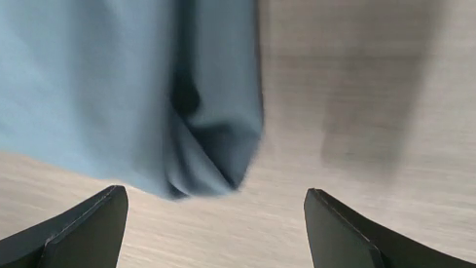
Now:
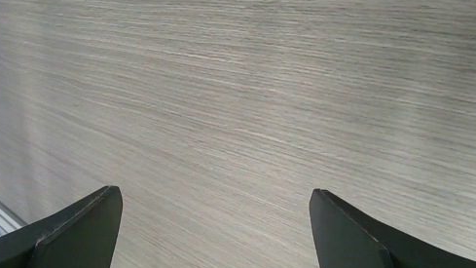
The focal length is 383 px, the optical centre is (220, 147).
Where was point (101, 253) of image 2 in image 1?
on the gripper
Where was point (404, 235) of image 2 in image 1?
on the gripper
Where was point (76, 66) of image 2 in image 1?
out of view
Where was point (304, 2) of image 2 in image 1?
out of view
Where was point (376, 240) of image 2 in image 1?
on the gripper
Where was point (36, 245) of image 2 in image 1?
on the gripper
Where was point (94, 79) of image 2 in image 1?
out of view
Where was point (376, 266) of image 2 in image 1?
on the gripper
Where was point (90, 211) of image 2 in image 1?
on the gripper
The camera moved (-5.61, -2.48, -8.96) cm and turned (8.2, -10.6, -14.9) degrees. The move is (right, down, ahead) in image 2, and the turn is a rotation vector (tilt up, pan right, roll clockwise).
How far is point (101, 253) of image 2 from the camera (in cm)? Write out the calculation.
In image 1: it moves with the camera, so can't triangulate
Depth by eye ≈ 12.5 cm
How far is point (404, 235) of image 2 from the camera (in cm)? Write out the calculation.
In image 1: it moves with the camera, so can't triangulate
Depth by eye ≈ 9.5 cm
